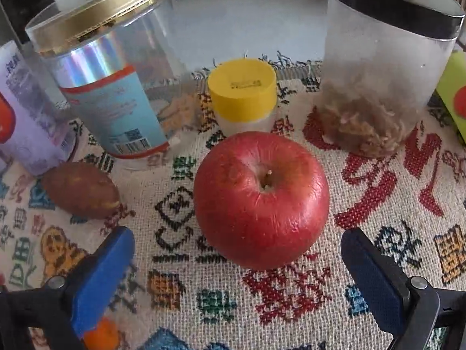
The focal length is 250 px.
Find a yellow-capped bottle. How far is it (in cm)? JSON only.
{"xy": [243, 95], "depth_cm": 14.8}
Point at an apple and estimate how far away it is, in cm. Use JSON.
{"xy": [261, 199], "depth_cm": 9.9}
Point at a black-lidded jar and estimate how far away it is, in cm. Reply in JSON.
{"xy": [386, 58], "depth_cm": 11.2}
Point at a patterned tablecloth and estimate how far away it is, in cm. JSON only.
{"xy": [321, 315], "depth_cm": 11.0}
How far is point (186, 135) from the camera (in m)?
0.18
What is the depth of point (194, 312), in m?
0.12
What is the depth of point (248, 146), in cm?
11.3
